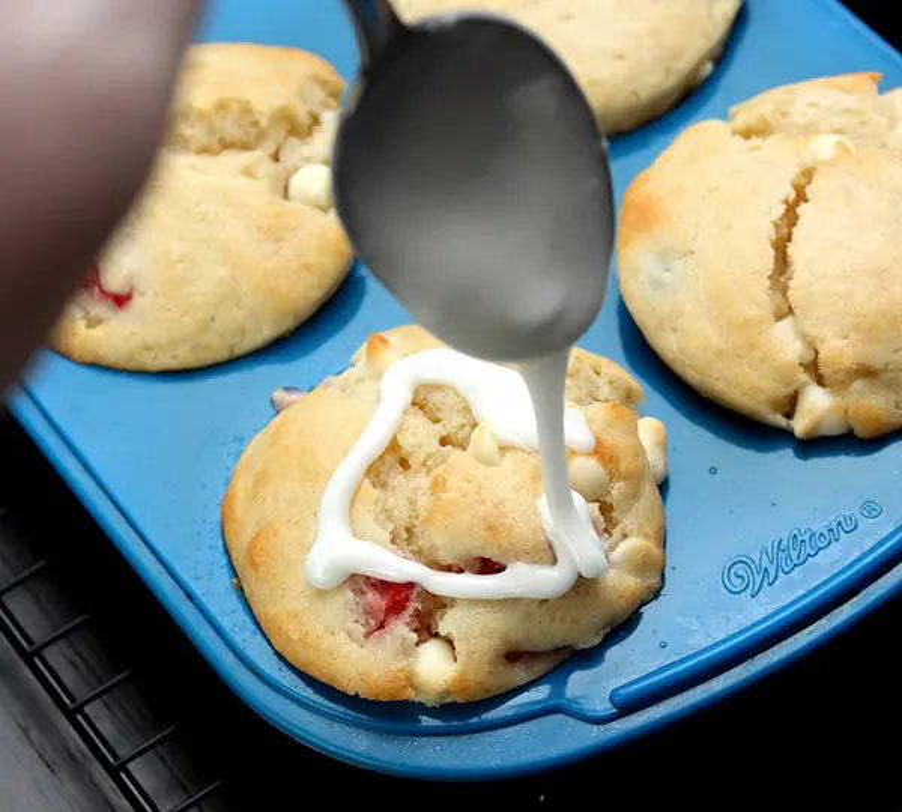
Physically, the white chocolate chip seen at (654, 447) is about 1.2 centimeters in length.
Relative to the camera, the white chocolate chip seen at (654, 447) sits at a depth of 35.1 centimeters.
